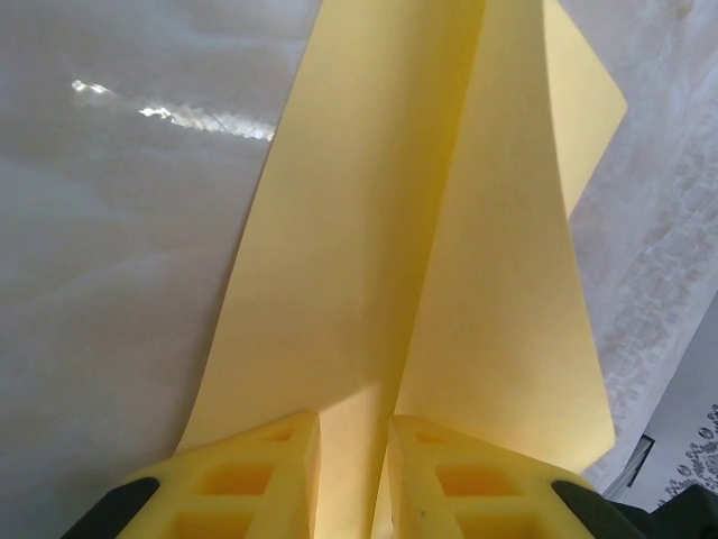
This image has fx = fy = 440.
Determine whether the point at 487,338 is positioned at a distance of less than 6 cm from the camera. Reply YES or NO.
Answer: NO
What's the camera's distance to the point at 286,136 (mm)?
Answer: Estimated at 66 mm.
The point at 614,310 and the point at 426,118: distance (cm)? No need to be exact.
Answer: About 19 cm apart.
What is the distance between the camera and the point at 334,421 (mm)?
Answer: Looks like 98 mm.
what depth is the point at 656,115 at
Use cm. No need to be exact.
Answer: Around 16 cm.
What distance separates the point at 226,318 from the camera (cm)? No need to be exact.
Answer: Depth: 7 cm.
